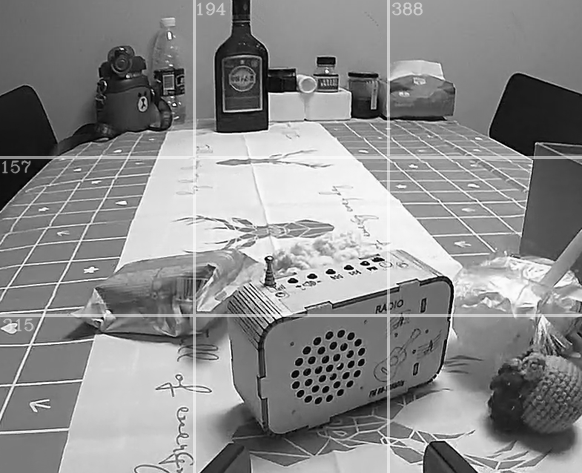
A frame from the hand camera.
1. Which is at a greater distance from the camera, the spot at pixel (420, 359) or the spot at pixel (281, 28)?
spot at pixel (281, 28)
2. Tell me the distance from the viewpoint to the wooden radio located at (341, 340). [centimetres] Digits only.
26.6
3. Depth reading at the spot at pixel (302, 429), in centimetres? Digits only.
27.8
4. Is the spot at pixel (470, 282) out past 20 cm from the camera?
yes
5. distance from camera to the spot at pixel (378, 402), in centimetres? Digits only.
29.8
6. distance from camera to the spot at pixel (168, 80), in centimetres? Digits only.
108.6
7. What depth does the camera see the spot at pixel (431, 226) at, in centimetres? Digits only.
56.0
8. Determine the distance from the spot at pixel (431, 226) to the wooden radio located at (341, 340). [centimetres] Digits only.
32.4
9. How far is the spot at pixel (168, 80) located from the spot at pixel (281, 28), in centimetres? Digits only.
25.8
